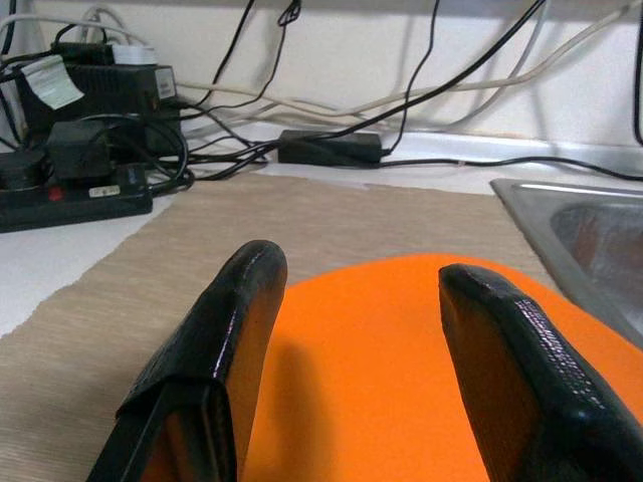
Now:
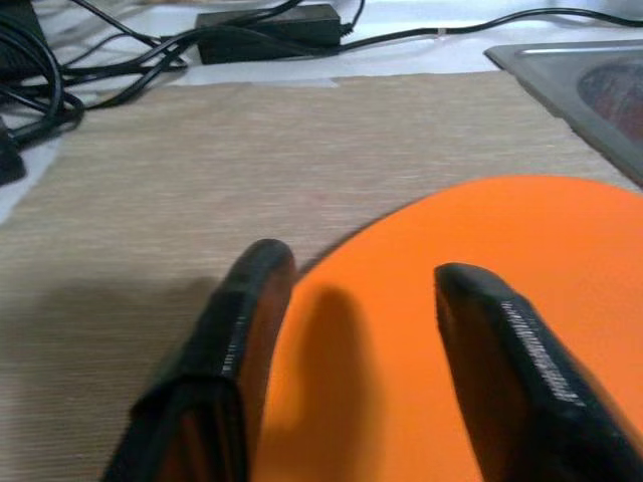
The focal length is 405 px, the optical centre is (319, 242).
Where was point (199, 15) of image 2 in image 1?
[284, 131]
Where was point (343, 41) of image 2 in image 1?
[382, 160]
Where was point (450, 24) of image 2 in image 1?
[469, 159]
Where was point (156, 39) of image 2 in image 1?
[251, 142]
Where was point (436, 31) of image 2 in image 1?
[457, 162]
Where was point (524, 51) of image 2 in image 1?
[521, 185]
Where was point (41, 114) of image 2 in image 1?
[168, 179]
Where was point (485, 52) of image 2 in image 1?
[491, 182]
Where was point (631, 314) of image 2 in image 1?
hidden
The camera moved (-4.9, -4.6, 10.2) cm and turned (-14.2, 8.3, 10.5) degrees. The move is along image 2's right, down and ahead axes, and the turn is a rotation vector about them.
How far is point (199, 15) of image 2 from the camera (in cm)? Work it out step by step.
Same point in image 1: (284, 131)
Lens distortion: small
With the camera's turn undone = (284, 131) rotated by (14.2, -8.3, -10.5) degrees = (184, 23)
Disparity in x = 184 − 199 = -15 px
Pixels from centre = 184 − 319 = -135 px
Depth = (focal length × move right − pixels from centre × move ahead) ÷ disparity = (405 × (-4.9) − (-135) × 10.2) ÷ (-15) = (-1984.5 − (-1377)) ÷ (-15) = -607.5 ÷ (-15) = 40.5 cm
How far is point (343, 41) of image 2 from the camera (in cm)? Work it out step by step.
Same point in image 1: (382, 160)
Lens distortion: small
With the camera's turn undone = (382, 160) rotated by (14.2, -8.3, -10.5) degrees = (299, 44)
Disparity in x = 299 − 343 = -44 px
Pixels from centre = 299 − 319 = -20 px
Depth = (focal length × move right − pixels from centre × move ahead) ÷ disparity = (405 × (-4.9) − (-20) × 10.2) ÷ (-44) = (-1984.5 − (-204)) ÷ (-44) = -1780.5 ÷ (-44) = 40.5 cm
